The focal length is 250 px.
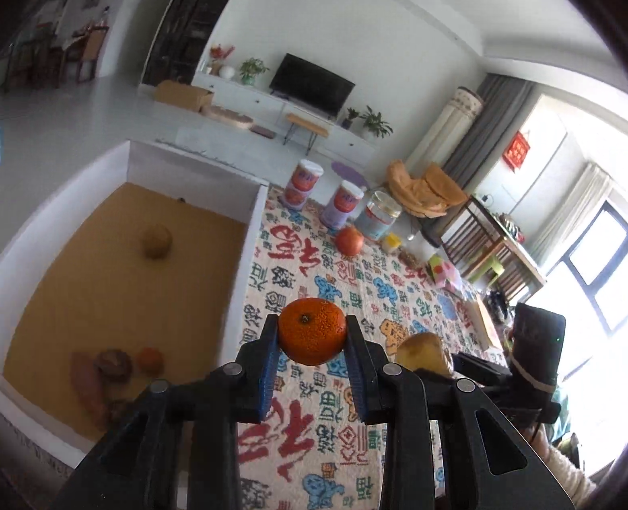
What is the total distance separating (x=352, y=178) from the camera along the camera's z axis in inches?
103.36

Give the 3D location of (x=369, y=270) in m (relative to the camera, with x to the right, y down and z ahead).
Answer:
(0.136, 0.036, 0.595)

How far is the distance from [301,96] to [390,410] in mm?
3008

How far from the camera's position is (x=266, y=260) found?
1.480ft

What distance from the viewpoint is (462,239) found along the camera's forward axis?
221.2 centimetres

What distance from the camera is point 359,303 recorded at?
493mm

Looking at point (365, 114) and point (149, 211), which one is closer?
point (149, 211)

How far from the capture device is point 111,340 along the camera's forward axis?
0.711ft

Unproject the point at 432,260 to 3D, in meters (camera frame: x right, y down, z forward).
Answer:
(0.384, 0.015, 0.745)

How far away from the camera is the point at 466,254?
2134 millimetres

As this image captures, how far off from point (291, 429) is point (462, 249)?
8.089 feet

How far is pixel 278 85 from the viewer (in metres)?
2.33

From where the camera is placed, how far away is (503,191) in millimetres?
2170

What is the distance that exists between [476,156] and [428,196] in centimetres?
85.8

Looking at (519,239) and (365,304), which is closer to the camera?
(365,304)

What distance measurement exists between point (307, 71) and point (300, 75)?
9.0cm

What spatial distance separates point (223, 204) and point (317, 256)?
0.23 meters

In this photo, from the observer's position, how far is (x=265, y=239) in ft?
1.61

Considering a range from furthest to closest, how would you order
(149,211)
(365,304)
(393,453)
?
(365,304) → (149,211) → (393,453)

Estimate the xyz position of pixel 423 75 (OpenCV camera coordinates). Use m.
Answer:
(1.291, -2.114, 2.153)

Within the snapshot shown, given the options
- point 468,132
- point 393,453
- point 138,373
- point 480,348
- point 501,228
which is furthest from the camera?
point 468,132

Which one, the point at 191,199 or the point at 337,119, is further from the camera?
the point at 337,119

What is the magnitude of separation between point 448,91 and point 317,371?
10.867 ft
